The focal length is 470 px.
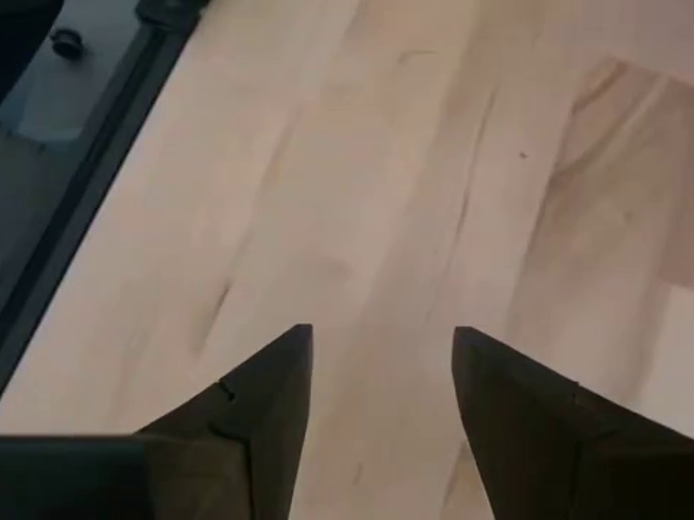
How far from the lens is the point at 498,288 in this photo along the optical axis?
0.17 metres

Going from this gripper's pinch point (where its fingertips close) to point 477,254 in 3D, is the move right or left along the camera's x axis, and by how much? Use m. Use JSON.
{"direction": "right", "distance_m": 0.036}

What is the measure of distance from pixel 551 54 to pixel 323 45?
3.53 inches

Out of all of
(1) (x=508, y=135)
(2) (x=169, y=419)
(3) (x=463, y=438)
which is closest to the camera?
(2) (x=169, y=419)

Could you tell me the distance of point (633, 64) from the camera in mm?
183

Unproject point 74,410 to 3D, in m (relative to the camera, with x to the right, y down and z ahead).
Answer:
(-0.092, 0.051, 0.156)

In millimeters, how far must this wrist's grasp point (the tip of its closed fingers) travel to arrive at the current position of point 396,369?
54

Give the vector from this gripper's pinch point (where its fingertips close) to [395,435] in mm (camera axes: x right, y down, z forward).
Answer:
(6, 39, 46)

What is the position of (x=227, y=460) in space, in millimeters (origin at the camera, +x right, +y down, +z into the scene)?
(-13, 22, 52)

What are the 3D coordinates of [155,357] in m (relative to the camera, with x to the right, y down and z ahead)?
(-0.066, 0.033, 0.160)

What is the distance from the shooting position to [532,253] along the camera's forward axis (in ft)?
0.55

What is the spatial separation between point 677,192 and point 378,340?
0.12 metres

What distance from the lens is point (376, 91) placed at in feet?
0.59

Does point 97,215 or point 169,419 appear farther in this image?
point 97,215

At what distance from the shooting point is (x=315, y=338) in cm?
16.1

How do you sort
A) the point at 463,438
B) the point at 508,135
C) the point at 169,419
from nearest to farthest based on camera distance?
the point at 169,419
the point at 463,438
the point at 508,135

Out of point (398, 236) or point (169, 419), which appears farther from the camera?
point (398, 236)

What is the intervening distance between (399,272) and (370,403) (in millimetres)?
46

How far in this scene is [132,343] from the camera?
16.1cm

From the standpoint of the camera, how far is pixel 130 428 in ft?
0.51

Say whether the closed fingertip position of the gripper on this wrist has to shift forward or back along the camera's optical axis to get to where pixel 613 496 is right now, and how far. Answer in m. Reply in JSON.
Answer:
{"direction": "back", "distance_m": 0.056}

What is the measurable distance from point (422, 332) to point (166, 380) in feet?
0.29

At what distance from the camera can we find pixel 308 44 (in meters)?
0.18

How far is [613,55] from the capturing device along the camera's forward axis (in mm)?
184

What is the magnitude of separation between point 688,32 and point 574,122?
2.47 inches

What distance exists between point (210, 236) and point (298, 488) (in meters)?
0.09

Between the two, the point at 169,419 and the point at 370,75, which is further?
the point at 370,75
